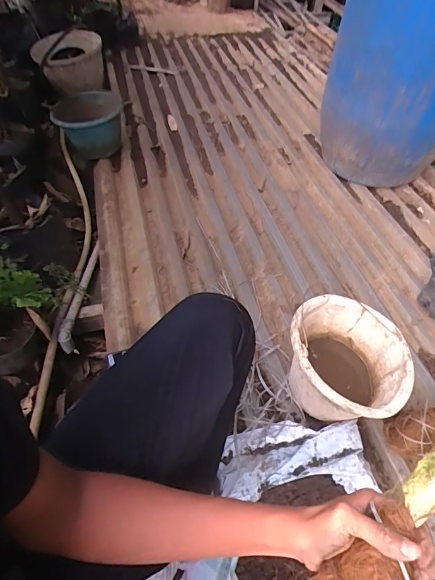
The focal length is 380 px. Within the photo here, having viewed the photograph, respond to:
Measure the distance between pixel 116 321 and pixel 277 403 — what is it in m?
0.425

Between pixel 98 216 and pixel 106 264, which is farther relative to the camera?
pixel 98 216

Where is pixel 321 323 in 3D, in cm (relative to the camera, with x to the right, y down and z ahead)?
(23.1, 7.5, 83.3)

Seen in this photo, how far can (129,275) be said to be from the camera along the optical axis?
104.1cm

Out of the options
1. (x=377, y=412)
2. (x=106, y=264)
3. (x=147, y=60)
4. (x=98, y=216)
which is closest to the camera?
(x=377, y=412)

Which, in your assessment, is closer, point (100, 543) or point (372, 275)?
point (100, 543)

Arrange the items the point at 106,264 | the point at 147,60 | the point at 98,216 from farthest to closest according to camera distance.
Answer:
the point at 147,60 → the point at 98,216 → the point at 106,264

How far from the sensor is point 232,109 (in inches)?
66.40

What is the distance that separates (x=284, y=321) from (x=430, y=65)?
2.597 ft

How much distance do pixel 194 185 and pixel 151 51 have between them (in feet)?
3.586

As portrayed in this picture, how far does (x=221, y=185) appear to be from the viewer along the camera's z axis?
1.303 metres

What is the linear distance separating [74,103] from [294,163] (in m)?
0.806

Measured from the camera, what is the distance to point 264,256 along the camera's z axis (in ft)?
3.632

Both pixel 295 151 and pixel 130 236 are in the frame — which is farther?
pixel 295 151

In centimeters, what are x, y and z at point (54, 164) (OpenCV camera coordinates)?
(-56.0, -43.0, 129.5)

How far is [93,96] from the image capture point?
1301 millimetres

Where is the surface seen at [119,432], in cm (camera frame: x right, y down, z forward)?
(-12.5, 18.2, 48.1)

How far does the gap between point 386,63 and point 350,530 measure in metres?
1.194

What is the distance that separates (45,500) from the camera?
0.336 meters

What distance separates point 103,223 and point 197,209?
0.296 meters

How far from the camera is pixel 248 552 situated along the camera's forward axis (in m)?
0.379

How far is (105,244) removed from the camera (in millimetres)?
1093

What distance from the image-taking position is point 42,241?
0.894 metres
